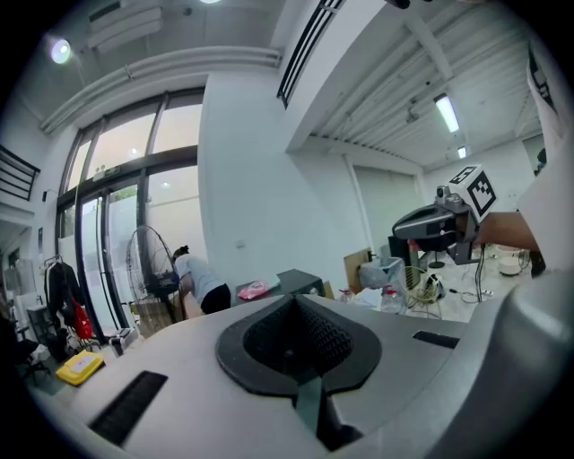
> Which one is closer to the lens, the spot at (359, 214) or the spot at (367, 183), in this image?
The spot at (359, 214).
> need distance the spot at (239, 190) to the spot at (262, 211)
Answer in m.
0.37 m.
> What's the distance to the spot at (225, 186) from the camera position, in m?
1.48 m.
